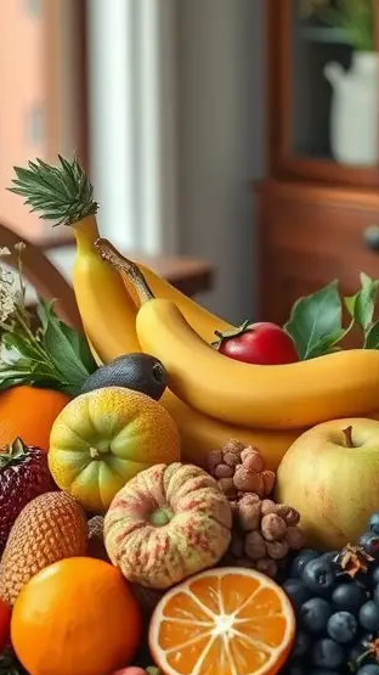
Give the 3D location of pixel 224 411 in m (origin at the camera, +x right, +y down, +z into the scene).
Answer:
(0.02, 0.05, 1.13)

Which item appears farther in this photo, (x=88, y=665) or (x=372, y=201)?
(x=372, y=201)

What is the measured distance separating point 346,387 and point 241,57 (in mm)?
2618

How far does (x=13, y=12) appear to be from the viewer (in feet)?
11.1

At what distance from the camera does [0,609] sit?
39.9 inches

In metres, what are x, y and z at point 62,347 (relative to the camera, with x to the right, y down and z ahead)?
(-0.10, 0.01, 1.21)

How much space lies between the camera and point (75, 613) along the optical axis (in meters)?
0.97

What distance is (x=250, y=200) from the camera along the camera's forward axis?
3.72 meters

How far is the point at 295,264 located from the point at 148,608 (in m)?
2.50

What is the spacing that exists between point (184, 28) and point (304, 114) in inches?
13.1

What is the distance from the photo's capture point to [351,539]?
3.40ft

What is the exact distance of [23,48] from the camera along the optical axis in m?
3.42

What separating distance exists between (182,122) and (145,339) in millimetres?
2429

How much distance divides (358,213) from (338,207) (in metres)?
0.05

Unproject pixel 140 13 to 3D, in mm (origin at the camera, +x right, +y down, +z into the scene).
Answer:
(-106, -698, 3397)

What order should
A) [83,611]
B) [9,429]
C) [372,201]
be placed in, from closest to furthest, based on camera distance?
[83,611]
[9,429]
[372,201]

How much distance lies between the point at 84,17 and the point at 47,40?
95 millimetres

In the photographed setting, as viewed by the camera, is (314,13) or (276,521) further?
(314,13)

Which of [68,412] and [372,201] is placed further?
[372,201]

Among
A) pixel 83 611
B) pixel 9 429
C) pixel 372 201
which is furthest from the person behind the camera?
pixel 372 201

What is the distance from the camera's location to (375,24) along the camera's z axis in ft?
10.9

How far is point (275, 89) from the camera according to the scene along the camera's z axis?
137 inches

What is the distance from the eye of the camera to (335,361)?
114 cm
